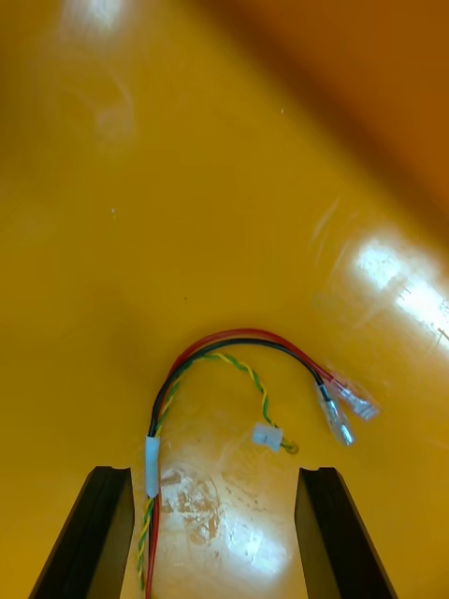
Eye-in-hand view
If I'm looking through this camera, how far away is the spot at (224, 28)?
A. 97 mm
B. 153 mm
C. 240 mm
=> A. 97 mm
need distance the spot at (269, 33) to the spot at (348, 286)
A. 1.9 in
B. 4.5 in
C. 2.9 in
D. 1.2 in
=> C. 2.9 in
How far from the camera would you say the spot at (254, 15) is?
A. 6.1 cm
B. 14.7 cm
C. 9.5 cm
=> C. 9.5 cm
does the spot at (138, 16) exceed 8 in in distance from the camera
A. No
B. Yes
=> A. No
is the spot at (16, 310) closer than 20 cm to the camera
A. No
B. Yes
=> B. Yes
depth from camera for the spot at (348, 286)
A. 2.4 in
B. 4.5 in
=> B. 4.5 in
